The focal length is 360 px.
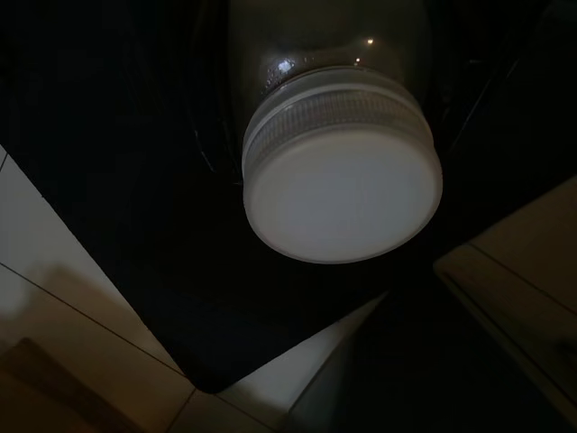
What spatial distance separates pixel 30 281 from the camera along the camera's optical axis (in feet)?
2.53

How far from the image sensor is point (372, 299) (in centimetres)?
70.6

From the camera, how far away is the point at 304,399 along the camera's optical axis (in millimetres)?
754

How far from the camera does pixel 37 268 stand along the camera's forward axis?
764mm

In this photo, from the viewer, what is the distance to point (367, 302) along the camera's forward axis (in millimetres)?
709

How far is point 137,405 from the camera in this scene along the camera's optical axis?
804 millimetres

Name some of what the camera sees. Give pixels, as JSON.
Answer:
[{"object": "white ribbed lid", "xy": [343, 177]}]

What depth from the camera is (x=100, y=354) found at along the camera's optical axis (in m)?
0.79

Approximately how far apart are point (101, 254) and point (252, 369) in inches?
15.62

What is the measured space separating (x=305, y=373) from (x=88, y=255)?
0.52m

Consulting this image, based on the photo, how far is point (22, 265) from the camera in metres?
0.77

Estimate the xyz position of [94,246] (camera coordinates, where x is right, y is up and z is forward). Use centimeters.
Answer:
(-39.8, -5.1, 73.0)

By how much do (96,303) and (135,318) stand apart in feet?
0.30

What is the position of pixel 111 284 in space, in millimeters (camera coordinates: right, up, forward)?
(-372, -132, 750)

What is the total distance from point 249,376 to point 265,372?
0.122ft
